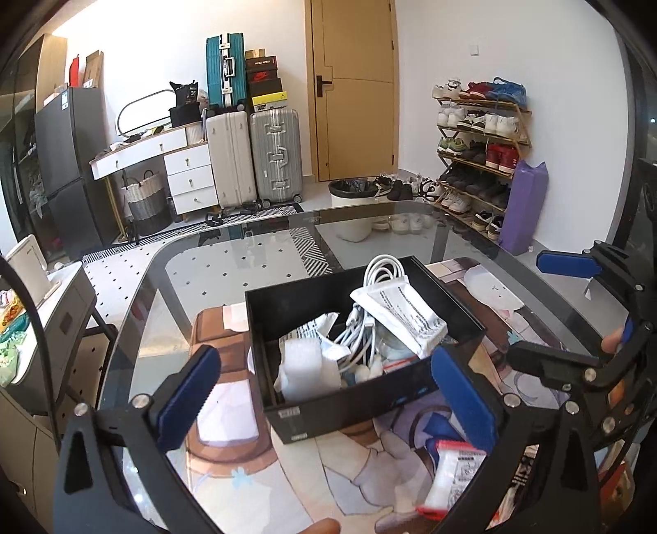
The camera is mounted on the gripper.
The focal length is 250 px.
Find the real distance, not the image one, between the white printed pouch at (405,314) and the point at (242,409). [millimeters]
~170 millimeters.
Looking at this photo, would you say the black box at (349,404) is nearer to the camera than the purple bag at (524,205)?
Yes.
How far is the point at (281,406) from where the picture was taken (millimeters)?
~131 millimeters.
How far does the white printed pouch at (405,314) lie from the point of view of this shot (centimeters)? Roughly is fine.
~21 centimeters.
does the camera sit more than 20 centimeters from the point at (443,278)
Yes.
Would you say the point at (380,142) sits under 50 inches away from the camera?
No.
